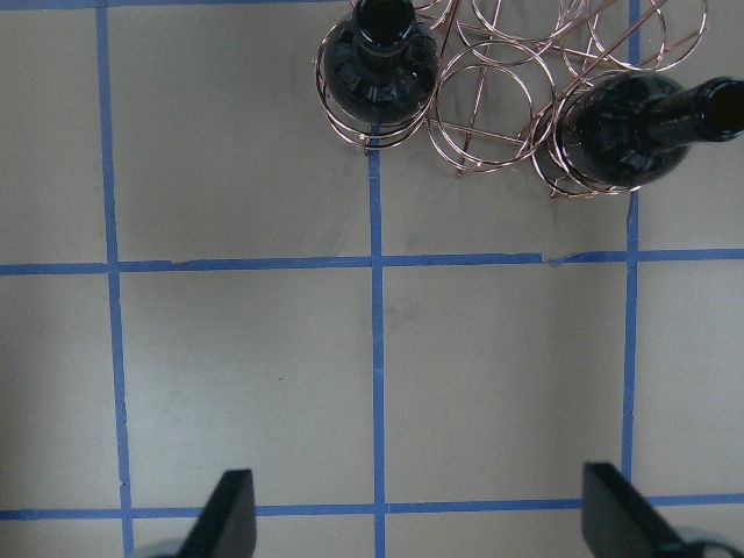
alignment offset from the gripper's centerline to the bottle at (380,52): 1.0 centimetres to the left; 15.2 centimetres up.
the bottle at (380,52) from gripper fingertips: 18.0 centimetres.
